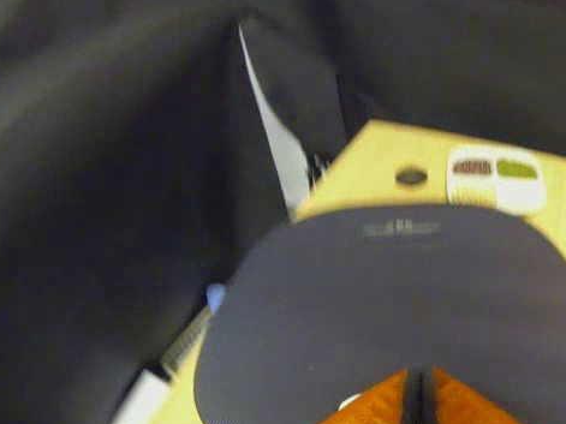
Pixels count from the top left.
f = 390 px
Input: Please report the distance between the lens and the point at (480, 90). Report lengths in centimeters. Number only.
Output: 61.3
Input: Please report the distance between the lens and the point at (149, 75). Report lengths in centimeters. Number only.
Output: 74.5
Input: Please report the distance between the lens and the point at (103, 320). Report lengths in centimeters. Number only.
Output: 81.4
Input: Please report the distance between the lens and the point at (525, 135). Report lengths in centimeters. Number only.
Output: 60.9
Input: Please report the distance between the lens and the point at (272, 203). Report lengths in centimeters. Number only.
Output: 131.8
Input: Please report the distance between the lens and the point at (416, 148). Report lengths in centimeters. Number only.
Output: 70.7
